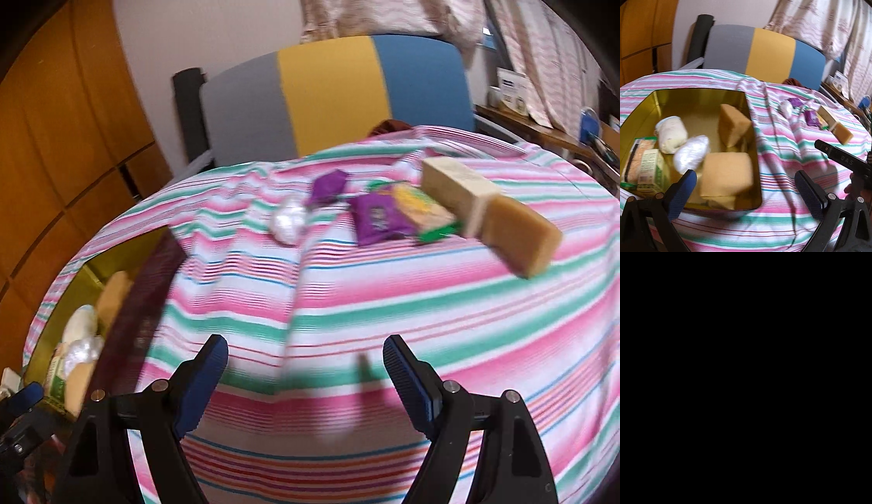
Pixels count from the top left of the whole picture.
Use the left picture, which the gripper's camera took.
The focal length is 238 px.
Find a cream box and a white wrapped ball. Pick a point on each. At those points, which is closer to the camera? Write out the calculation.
Cream box: at (457, 190), depth ≈ 19.0 cm
White wrapped ball: at (291, 223), depth ≈ 24.2 cm
Compare the depths: 19.0 < 24.2
Closer to the camera: cream box
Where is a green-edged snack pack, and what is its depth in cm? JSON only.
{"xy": [422, 212], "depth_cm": 21.1}
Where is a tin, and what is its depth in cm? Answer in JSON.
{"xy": [105, 271], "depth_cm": 32.4}
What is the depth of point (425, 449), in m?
0.091
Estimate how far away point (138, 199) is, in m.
0.994
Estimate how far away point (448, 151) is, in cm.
32.4
